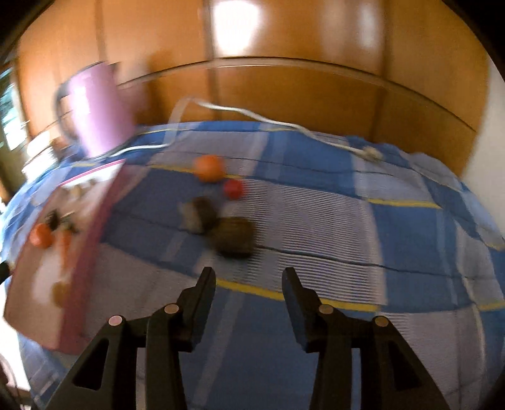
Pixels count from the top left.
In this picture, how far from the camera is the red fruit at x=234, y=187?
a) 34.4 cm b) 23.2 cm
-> b
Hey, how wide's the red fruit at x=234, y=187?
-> 2.5 cm
